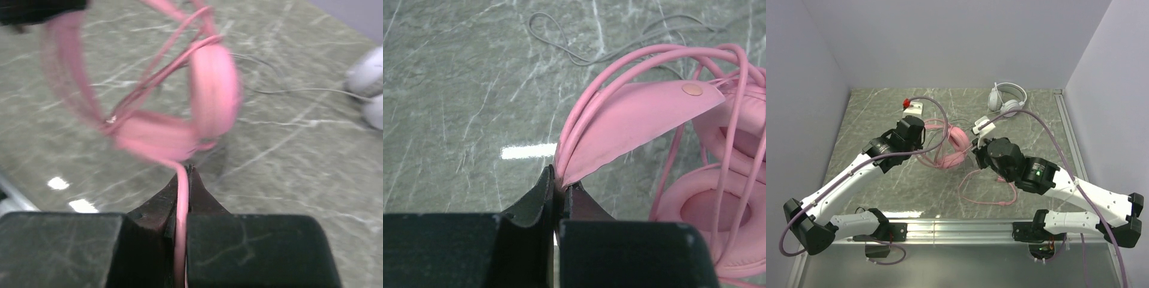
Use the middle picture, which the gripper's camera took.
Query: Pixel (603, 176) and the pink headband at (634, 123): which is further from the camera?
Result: Pixel (603, 176) is further away.
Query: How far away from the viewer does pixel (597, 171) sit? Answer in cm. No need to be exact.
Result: About 37 cm from the camera.
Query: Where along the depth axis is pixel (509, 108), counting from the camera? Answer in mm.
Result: Looks like 396 mm.
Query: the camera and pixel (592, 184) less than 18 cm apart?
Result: nope
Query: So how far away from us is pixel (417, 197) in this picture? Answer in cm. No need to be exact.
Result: 39 cm or so.
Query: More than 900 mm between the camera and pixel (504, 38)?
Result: nope
